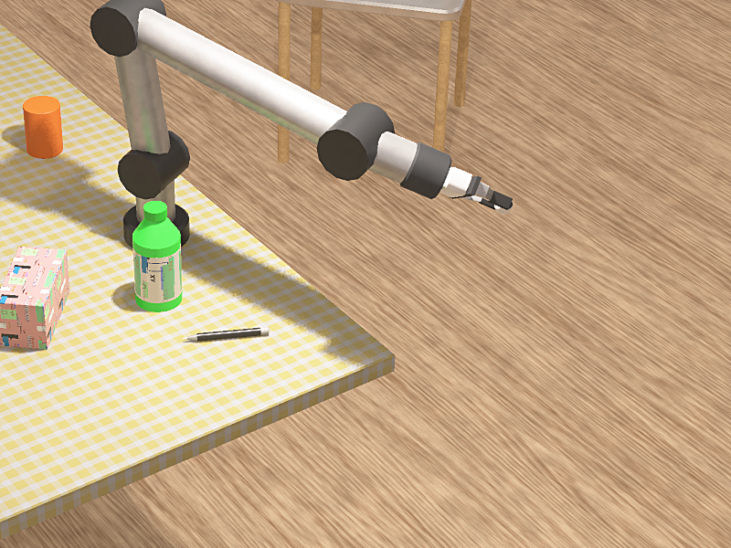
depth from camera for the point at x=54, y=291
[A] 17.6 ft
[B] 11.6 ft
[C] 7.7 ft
C
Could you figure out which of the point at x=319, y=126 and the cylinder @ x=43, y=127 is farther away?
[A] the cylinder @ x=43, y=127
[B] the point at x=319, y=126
A
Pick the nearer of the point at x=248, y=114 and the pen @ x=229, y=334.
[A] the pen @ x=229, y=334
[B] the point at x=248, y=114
A
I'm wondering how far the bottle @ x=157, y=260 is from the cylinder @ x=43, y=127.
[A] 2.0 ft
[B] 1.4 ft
B
